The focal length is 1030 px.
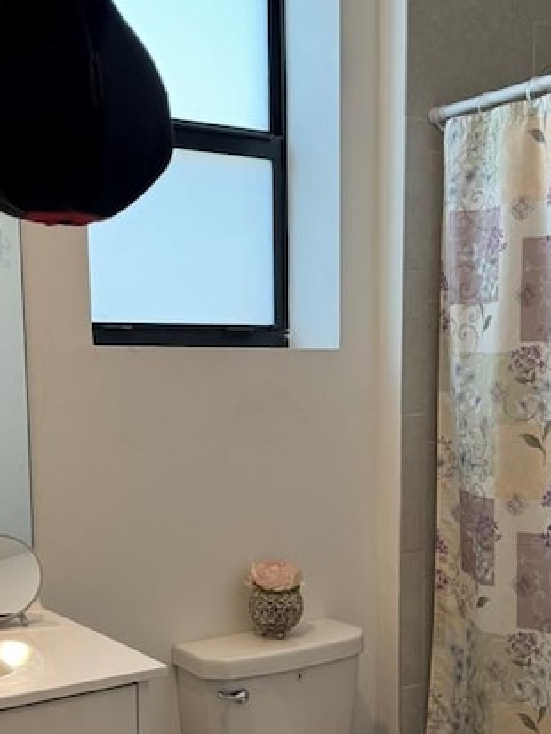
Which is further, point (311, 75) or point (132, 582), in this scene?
point (311, 75)

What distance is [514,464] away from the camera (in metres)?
2.24

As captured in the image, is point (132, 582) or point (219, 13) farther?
point (219, 13)

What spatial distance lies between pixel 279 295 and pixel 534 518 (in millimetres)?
825

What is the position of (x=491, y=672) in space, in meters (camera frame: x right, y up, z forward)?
(0.49, -0.69, 2.28)

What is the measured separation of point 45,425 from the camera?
2.00 metres

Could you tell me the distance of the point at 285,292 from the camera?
2.57 metres

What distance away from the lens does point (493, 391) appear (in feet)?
7.50

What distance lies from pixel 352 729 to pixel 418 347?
0.92 m

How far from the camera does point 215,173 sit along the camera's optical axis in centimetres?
250

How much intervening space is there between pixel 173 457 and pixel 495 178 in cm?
91

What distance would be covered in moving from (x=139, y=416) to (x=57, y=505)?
25 cm

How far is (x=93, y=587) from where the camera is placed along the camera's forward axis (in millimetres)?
2043

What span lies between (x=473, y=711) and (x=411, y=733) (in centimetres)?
17

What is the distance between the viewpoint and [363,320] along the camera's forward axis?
243cm

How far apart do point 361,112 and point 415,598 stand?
3.69 ft

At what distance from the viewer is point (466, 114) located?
2.33m

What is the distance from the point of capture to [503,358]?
2.27m

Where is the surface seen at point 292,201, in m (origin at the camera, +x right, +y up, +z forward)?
(0.04, 0.39, 2.56)

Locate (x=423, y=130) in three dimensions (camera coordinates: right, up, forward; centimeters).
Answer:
(33, 52, 240)
